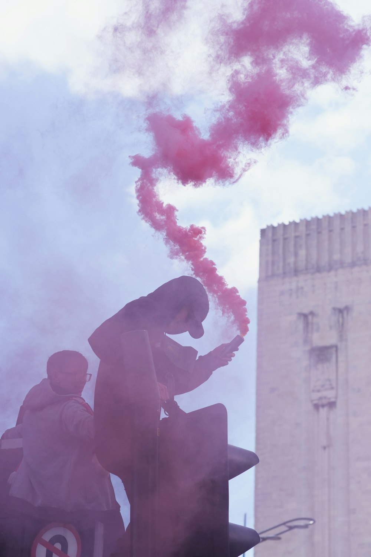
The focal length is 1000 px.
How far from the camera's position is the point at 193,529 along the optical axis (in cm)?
649

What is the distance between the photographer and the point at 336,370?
39.5 meters

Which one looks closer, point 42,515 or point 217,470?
point 217,470

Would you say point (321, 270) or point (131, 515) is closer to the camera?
point (131, 515)

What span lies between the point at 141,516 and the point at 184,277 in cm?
214

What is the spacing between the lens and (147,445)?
21.4 feet

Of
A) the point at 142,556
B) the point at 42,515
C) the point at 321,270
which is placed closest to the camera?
the point at 142,556

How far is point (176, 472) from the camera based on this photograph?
6590 millimetres

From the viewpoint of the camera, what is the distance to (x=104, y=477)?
7.95 meters

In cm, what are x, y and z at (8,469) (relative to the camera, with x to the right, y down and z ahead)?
(-147, 159, 835)

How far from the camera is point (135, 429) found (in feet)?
21.5

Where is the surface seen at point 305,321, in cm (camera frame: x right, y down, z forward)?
(482, 171, 4034)

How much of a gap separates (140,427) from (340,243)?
34621mm

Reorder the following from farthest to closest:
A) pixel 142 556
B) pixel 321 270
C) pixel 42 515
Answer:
pixel 321 270 > pixel 42 515 > pixel 142 556

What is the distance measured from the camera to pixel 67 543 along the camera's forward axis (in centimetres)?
747

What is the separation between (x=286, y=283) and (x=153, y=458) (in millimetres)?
34673

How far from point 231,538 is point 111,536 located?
136 cm

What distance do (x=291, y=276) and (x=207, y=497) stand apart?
3473 centimetres

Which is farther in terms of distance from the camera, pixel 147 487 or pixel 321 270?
pixel 321 270

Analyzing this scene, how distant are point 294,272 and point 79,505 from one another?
3369 centimetres

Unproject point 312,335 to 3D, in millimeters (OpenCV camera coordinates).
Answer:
(5070, 2279, 40188)

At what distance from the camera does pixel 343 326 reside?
39.7m

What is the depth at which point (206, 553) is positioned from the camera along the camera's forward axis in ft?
21.2
